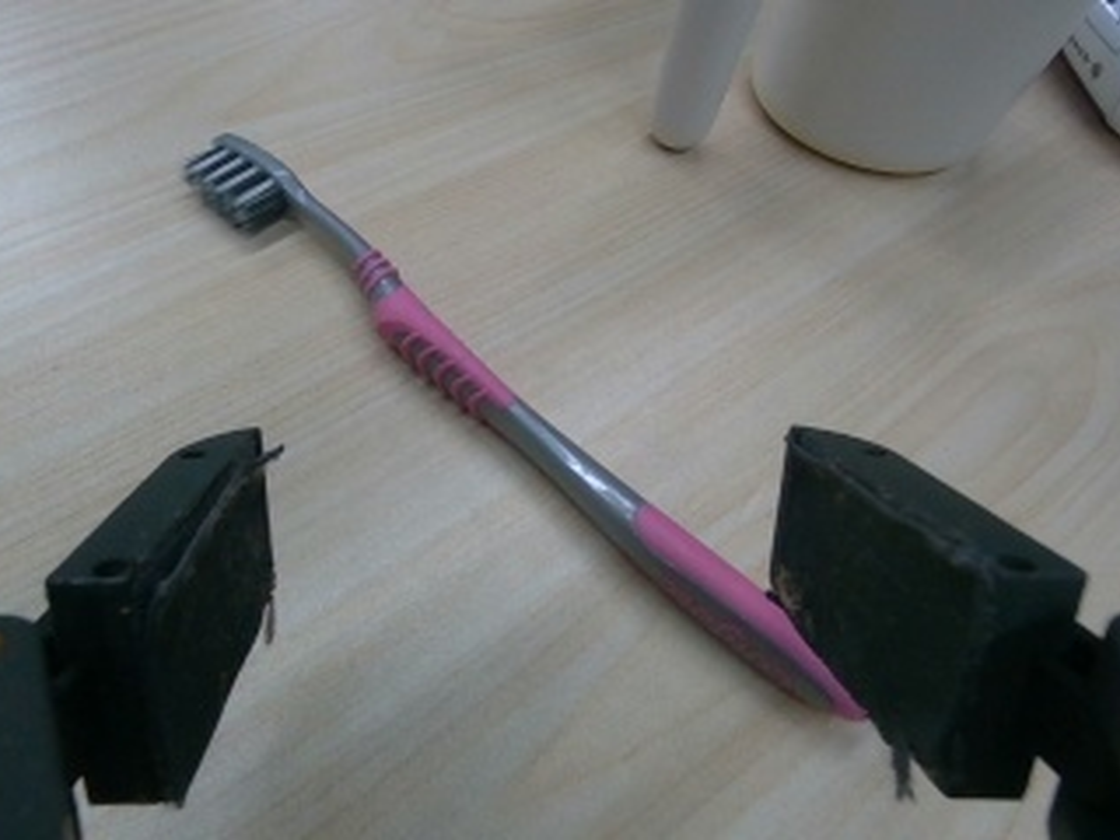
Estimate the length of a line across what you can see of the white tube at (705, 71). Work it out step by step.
Real size ≈ 1.7 cm
Edges: (667, 59), (730, 80)
Apparent size = sqrt((730 - 667)^2 + (80 - 59)^2) = 66 px
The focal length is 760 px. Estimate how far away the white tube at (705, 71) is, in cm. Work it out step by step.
Depth = focal length * real size / apparent size = 760 * 1.7 / 66 = 19.6 cm
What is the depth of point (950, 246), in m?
0.198
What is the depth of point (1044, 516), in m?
0.152
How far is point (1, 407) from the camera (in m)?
0.147
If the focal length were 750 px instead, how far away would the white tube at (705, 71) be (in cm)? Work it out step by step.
Depth = focal length * real size / apparent size = 750 * 1.7 / 66 = 19.3 cm
